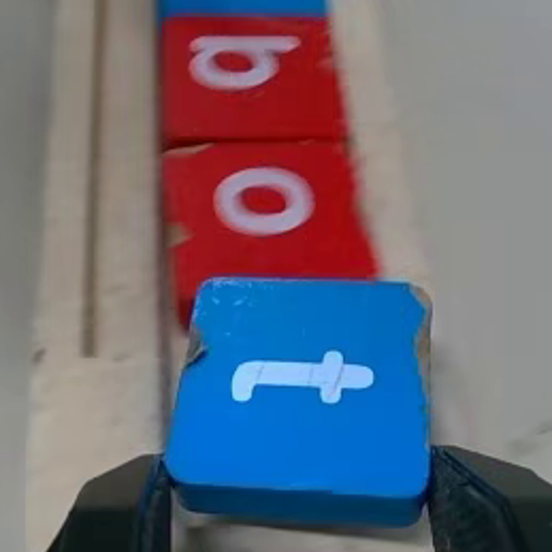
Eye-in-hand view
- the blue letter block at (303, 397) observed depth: 9.6 cm
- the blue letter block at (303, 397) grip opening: 2.8 cm
